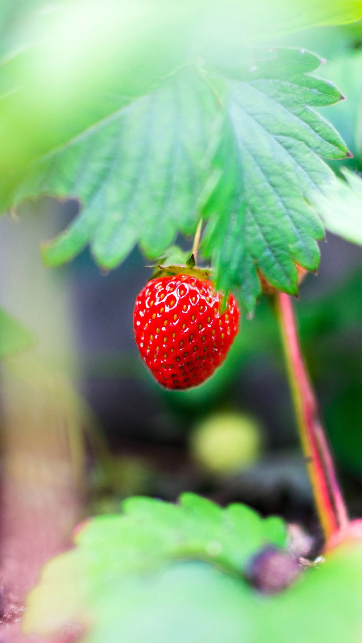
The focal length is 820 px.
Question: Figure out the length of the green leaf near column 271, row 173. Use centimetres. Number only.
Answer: 5.6

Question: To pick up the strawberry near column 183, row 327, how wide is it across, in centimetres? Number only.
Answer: 2.4

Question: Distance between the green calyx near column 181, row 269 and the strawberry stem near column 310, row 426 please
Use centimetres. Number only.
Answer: 5.2

